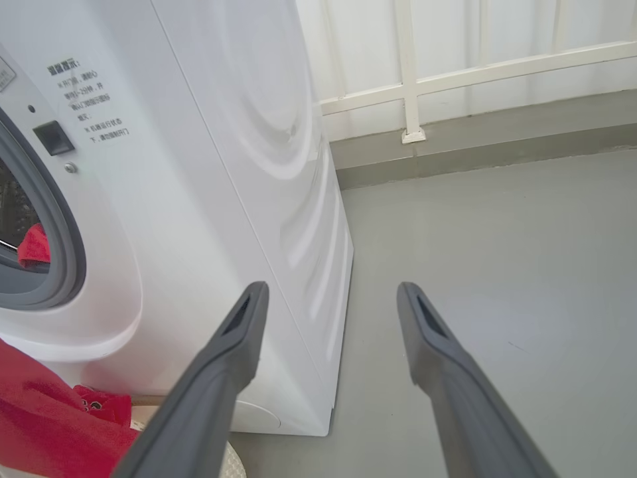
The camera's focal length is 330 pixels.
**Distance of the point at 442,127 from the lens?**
1.145 metres.

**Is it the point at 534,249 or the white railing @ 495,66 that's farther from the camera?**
The white railing @ 495,66.

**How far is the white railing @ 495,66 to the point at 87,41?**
1.108 metres.

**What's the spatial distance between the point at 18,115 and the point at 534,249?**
0.804 metres.

